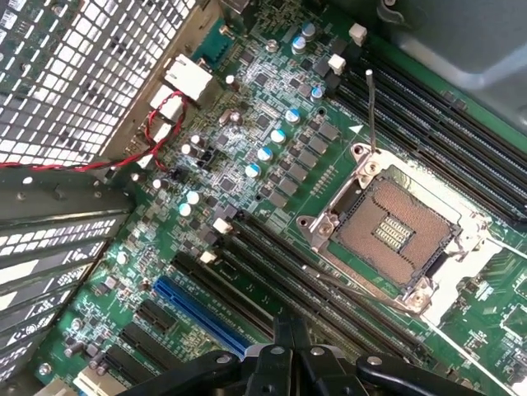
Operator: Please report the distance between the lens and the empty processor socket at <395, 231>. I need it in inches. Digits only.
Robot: 7.9
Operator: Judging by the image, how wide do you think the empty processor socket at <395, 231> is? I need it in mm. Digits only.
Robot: 58
